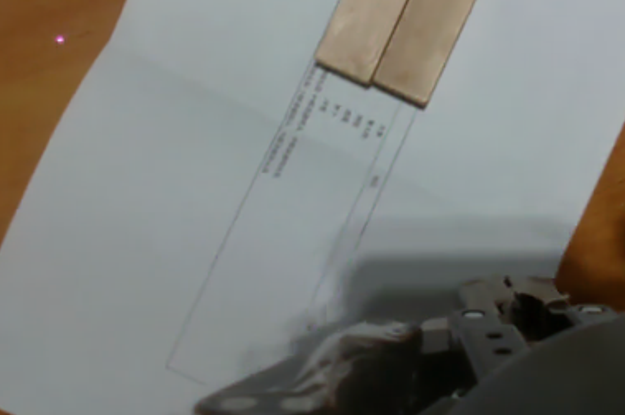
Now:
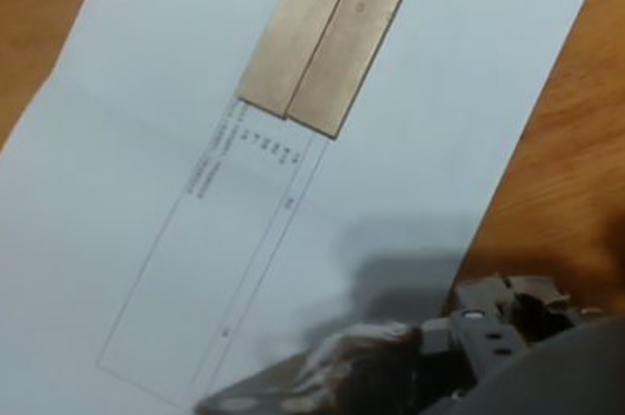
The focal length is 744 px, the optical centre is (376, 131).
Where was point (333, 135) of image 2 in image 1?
[423, 104]
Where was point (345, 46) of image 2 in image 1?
[439, 3]
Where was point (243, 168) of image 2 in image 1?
[324, 143]
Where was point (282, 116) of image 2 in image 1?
[367, 83]
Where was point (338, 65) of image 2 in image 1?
[432, 24]
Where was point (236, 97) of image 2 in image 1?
[314, 64]
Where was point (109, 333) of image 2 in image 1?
[180, 329]
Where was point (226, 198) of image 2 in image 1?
[306, 176]
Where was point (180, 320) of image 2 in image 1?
[259, 313]
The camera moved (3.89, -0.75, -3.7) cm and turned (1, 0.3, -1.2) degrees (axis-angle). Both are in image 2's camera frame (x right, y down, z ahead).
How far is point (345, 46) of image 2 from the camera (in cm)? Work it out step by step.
In image 1: (439, 3)
Lens distortion: small
With the camera's turn undone = (439, 3) rotated by (-1, -0.3, 1.2) degrees = (437, 18)
Parallax in x = 437 − 345 = 92 px
Pixels from centre = 437 − 376 = 61 px
Depth = (focal length × move right − pixels from centre × move ahead) ÷ parallax = (744 × 3.89 − 61 × (-3.7)) ÷ 92 = (2894.16 − (-225.7)) ÷ 92 = 3119.86 ÷ 92 = 33.9 cm
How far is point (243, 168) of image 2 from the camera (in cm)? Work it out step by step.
In image 1: (324, 143)
Lens distortion: small
With the camera's turn undone = (324, 143) rotated by (-1, -0.3, 1.2) degrees = (320, 155)
Parallax in x = 320 − 243 = 77 px
Pixels from centre = 320 − 376 = -56 px
Depth = (focal length × move right − pixels from centre × move ahead) ÷ parallax = (744 × 3.89 − (-56) × (-3.7)) ÷ 77 = (2894.16 − 207.2) ÷ 77 = 2686.96 ÷ 77 = 34.9 cm
